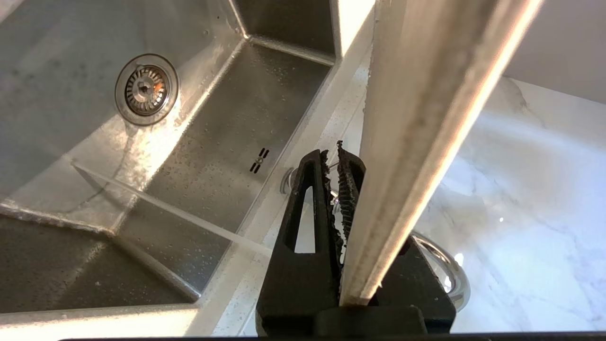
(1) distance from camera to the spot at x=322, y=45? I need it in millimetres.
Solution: In camera coordinates, the spot at x=322, y=45 has a depth of 580 millimetres.
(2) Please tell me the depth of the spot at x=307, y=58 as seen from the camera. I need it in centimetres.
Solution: The distance from the camera to the spot at x=307, y=58 is 61.1 centimetres.
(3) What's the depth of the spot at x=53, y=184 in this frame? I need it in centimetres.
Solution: The spot at x=53, y=184 has a depth from the camera of 40.9 centimetres.
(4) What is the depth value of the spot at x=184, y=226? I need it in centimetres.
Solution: From where the picture was taken, the spot at x=184, y=226 is about 51.9 centimetres away.
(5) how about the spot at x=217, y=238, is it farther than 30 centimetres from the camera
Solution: yes
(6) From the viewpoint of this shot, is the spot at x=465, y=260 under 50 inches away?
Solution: yes
